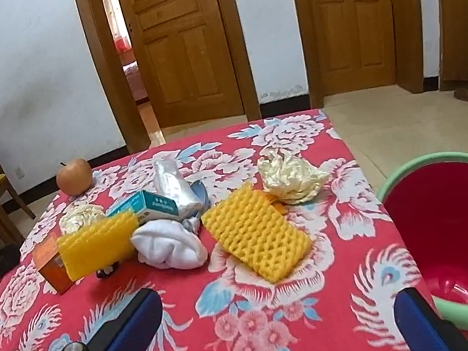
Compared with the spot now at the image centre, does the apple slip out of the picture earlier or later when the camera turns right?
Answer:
earlier
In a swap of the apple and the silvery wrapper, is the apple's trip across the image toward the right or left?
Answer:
right
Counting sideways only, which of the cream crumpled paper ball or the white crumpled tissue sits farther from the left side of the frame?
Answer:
the cream crumpled paper ball
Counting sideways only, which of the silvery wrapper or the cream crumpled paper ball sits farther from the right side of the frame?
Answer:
the silvery wrapper
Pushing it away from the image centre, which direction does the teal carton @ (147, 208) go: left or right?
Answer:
left
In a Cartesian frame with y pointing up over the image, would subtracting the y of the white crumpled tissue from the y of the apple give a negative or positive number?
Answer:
positive
